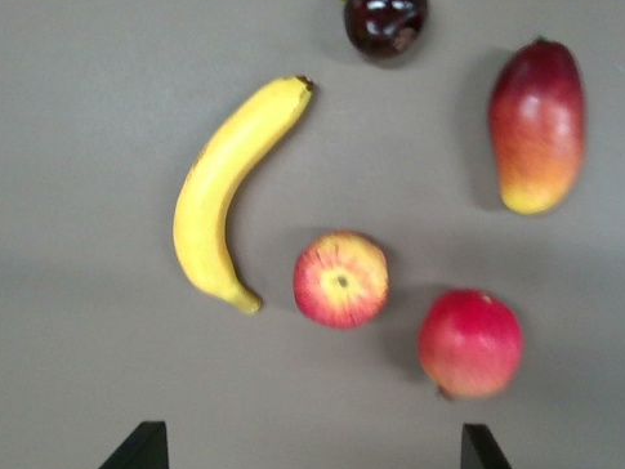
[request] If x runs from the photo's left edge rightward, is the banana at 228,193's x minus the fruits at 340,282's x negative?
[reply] yes
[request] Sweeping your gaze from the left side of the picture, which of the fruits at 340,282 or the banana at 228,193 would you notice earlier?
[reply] the banana
